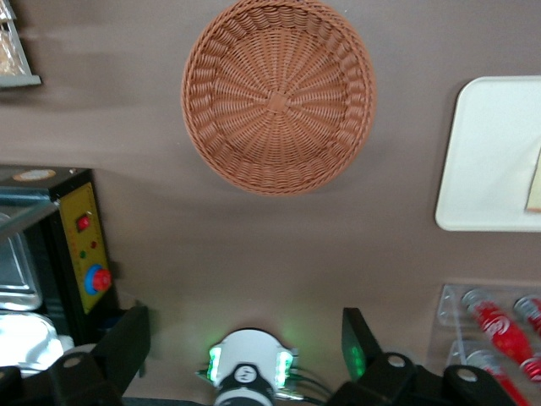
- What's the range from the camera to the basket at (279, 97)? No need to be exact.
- 529 mm
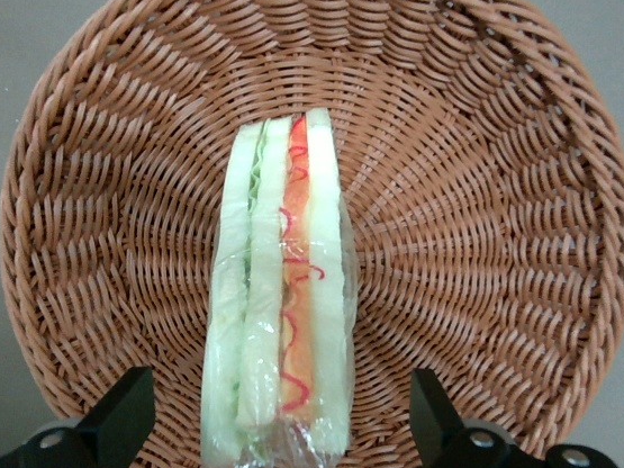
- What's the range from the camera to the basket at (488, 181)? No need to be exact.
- 229 mm
